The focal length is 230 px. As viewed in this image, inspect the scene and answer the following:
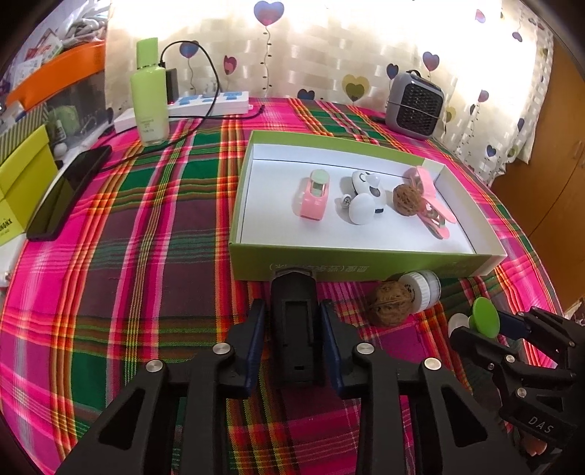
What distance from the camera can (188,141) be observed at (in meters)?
0.246

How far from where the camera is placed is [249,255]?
0.117 metres

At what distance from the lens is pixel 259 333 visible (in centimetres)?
9.4

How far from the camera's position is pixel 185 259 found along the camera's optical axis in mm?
142

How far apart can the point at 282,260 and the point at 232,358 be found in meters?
0.061

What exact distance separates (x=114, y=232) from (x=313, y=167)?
0.204m

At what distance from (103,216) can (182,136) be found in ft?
0.550

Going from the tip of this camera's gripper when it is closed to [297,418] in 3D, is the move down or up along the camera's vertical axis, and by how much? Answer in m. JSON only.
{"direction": "down", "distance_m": 0.053}

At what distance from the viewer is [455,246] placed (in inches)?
7.27

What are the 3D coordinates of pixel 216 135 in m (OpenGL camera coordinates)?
(-0.100, 0.150, -0.260)

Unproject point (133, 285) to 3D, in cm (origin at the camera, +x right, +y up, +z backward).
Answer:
(-10.8, -2.5, -12.5)

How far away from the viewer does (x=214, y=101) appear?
0.930ft

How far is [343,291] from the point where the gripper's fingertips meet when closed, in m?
0.037

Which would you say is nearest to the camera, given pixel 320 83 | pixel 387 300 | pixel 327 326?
pixel 327 326

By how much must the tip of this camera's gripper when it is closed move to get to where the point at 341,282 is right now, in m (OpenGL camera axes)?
(0.033, 0.013, -0.014)

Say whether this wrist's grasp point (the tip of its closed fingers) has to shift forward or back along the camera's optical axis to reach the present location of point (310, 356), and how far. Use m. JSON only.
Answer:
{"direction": "back", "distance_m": 0.034}

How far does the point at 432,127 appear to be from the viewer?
13.63 inches

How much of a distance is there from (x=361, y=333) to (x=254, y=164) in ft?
0.602

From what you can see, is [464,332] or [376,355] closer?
[376,355]

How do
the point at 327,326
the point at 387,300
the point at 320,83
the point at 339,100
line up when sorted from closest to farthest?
the point at 327,326
the point at 387,300
the point at 320,83
the point at 339,100

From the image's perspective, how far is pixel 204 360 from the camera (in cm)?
6.9

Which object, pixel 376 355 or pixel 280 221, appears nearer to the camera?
pixel 376 355

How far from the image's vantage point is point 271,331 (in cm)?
11.4

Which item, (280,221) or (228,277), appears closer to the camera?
(228,277)

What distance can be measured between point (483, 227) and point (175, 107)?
0.462m

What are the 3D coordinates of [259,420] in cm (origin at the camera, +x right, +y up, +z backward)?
(-1.7, -8.8, -9.0)

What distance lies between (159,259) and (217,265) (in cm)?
4.4
